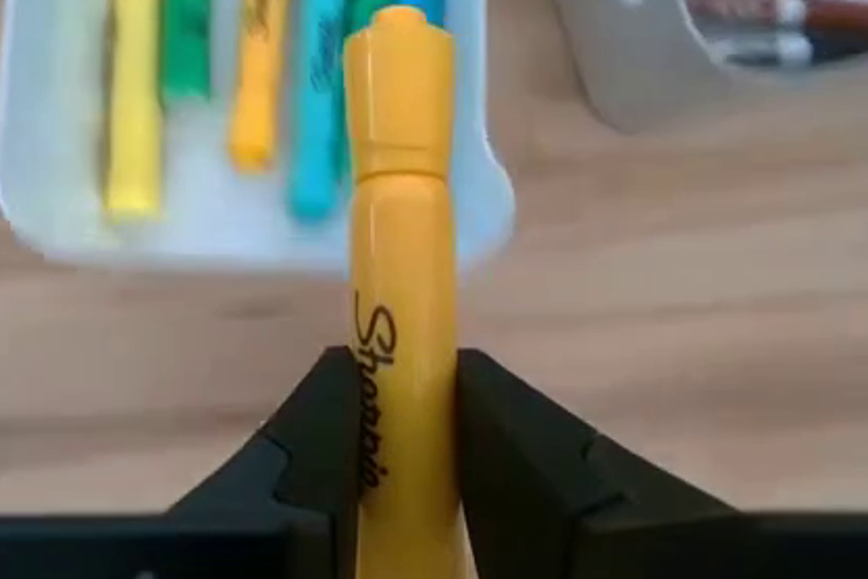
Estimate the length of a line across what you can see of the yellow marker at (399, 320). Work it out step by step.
True size: about 1.5 cm
Edges: (354, 321), (454, 320)
Apparent size = sqrt((454 - 354)^2 + (321 - 320)^2) = 100 px
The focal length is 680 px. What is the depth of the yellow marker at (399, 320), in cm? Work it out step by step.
Depth = focal length * true size / apparent size = 680 * 1.5 / 100 = 10.2 cm
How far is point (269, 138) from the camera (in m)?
0.24
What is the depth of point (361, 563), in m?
0.10
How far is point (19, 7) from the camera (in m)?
0.18
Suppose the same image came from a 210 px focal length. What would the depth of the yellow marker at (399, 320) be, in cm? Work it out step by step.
Depth = focal length * true size / apparent size = 210 * 1.5 / 100 = 3.1 cm
